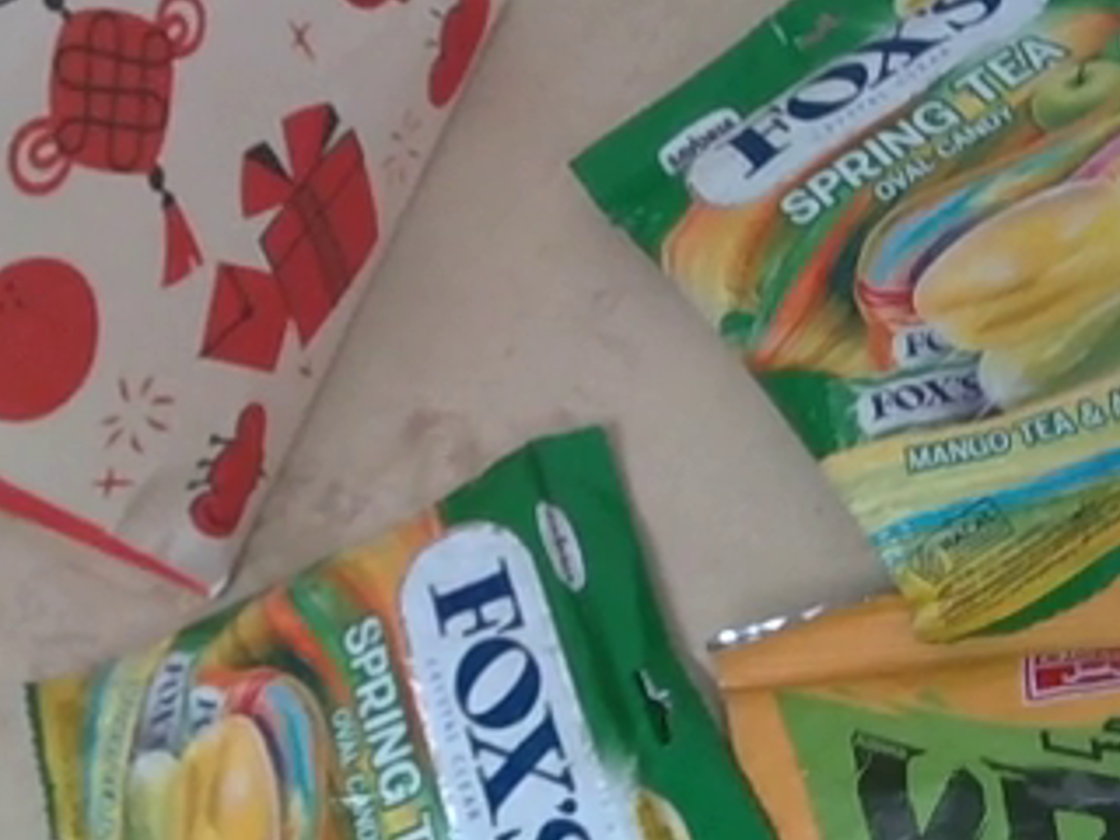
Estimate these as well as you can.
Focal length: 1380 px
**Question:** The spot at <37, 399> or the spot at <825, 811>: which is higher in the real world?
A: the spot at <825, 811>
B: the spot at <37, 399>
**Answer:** B: the spot at <37, 399>

